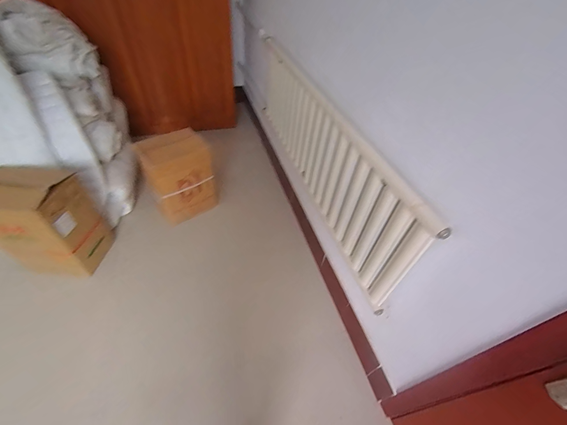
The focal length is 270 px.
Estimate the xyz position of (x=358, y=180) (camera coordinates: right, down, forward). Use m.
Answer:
(0.305, -0.131, 1.081)

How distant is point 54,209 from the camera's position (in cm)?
124.5

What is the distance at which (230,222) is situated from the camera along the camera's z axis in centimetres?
229.4

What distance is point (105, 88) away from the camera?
7.400ft

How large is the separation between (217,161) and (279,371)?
1730 millimetres

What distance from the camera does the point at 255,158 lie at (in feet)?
8.079

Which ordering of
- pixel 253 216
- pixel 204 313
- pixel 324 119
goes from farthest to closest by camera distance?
pixel 253 216, pixel 204 313, pixel 324 119

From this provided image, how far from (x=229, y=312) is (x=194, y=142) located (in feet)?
3.639

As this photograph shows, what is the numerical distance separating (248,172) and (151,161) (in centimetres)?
95.6

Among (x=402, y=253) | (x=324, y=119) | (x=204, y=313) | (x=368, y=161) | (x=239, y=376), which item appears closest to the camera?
(x=402, y=253)

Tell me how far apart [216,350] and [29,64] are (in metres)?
1.908

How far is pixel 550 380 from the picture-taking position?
0.570m

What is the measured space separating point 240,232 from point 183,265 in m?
0.521

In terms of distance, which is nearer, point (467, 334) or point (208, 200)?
point (467, 334)

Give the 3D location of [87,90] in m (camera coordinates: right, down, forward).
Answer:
(-1.367, -0.849, 1.848)

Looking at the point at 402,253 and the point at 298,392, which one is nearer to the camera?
the point at 402,253

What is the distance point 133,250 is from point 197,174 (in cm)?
74.8

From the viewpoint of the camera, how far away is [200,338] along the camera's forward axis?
5.222 feet

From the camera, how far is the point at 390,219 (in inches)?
36.36

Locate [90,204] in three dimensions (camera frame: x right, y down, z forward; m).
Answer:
(-1.111, -0.044, 1.529)

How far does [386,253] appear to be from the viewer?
0.976 meters

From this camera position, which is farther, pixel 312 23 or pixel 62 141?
pixel 312 23

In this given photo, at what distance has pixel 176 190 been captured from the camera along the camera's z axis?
173.5cm
